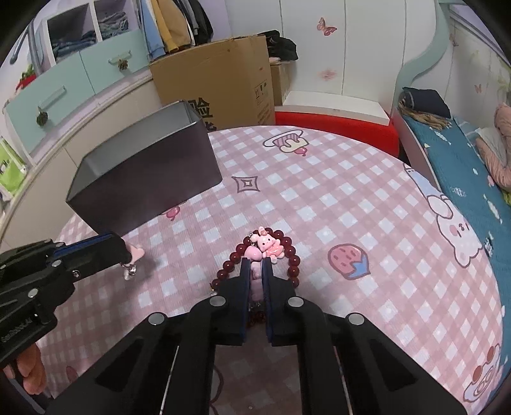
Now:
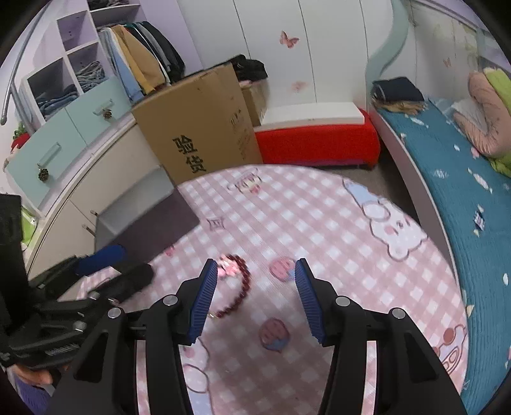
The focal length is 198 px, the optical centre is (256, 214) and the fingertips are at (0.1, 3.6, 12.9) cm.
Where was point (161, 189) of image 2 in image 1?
[177, 122]
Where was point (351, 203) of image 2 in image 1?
[416, 191]
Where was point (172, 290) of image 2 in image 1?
[168, 270]
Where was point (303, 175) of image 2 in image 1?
[361, 149]
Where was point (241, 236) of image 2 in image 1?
[285, 205]
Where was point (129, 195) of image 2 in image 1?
[129, 131]
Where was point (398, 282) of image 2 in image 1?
[463, 292]
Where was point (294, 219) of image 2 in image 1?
[356, 195]
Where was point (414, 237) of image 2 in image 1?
[473, 244]
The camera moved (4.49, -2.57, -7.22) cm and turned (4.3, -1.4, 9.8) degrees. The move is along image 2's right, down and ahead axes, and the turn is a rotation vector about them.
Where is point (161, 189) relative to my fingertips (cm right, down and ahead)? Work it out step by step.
In image 1: (177, 122)
Lens distortion: too large to triangulate
Estimated depth: about 29.6 cm
Right of the camera: about -15.6 cm
Down from the camera: about -4.0 cm
From the fingertips = (right, down, depth) - fingertips = (-15.6, -4.0, 29.6) - (0.1, 3.6, 12.9) = (-15.7, -7.6, 16.7) cm
Is that point where the fingertips would close? no
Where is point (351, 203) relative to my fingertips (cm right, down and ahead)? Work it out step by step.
In image 1: (416, 191)
Lens distortion: too large to triangulate
Estimated depth: about 22.2 cm
Right of the camera: about 11.5 cm
Down from the camera: about -1.3 cm
From the fingertips = (right, down, depth) - fingertips = (11.5, -1.3, 22.2) - (0.1, 3.6, 12.9) = (11.4, -4.9, 9.3) cm
Is that point where the fingertips would close? no
